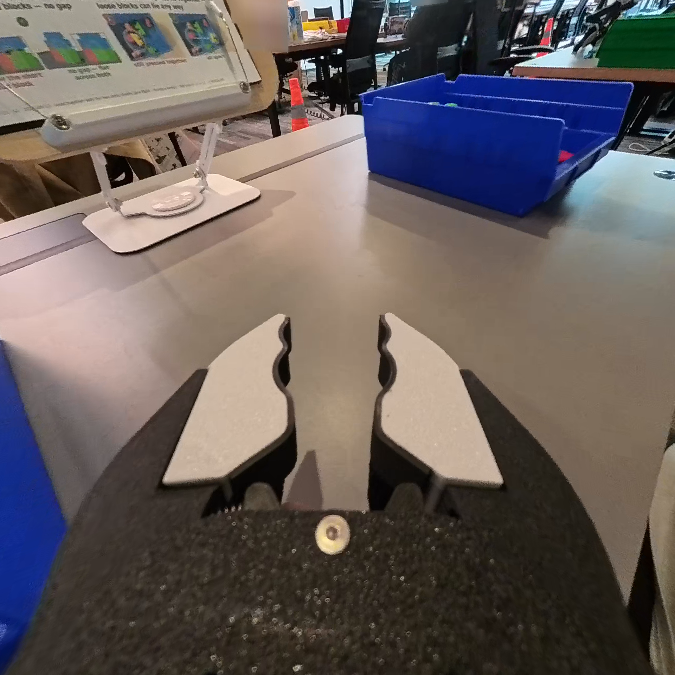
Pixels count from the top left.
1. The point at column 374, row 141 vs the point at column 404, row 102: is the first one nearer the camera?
no
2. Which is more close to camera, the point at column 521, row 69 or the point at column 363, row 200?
point at column 363, row 200
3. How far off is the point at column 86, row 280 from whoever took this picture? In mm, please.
320
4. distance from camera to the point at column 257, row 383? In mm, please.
87
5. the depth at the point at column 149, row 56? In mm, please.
289
